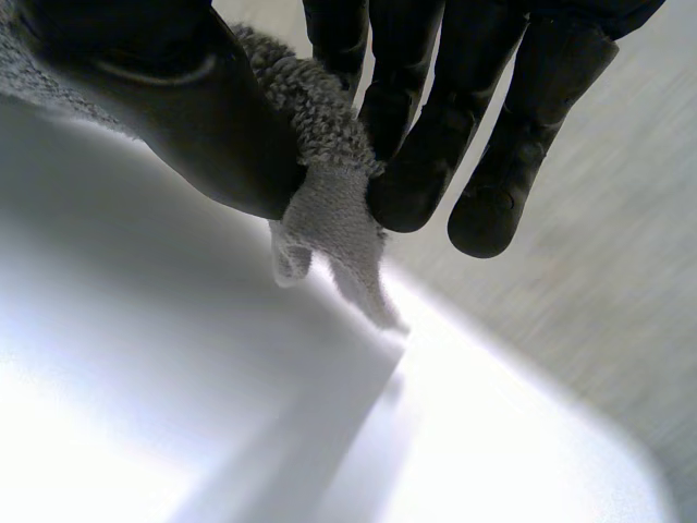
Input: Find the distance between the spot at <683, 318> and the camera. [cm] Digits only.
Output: 49.4
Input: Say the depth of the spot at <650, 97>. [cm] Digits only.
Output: 46.4
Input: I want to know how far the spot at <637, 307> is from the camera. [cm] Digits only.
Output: 51.3
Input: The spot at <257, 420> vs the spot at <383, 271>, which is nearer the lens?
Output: spot at <257, 420>
